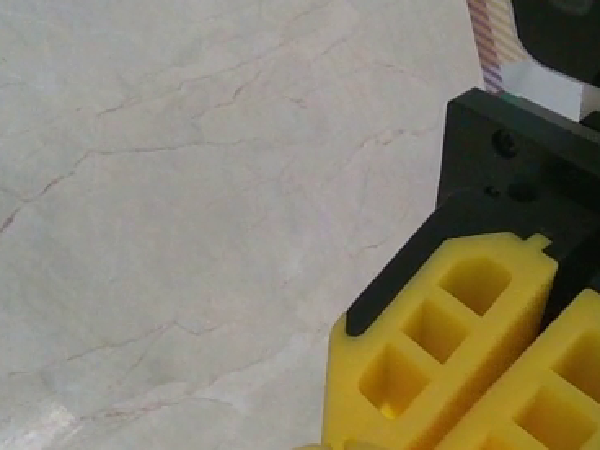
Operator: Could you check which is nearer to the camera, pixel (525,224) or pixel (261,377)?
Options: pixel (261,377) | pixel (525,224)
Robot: pixel (525,224)
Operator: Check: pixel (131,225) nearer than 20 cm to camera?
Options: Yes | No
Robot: No
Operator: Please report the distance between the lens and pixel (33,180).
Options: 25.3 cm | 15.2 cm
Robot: 25.3 cm
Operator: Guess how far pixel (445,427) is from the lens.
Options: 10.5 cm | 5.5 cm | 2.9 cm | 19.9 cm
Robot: 10.5 cm
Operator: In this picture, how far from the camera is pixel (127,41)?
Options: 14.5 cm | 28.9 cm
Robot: 28.9 cm
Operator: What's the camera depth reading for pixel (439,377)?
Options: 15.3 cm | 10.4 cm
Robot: 10.4 cm
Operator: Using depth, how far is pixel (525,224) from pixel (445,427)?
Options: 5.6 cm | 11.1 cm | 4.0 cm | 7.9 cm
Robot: 4.0 cm
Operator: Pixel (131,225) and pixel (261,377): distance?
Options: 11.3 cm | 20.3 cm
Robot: 11.3 cm
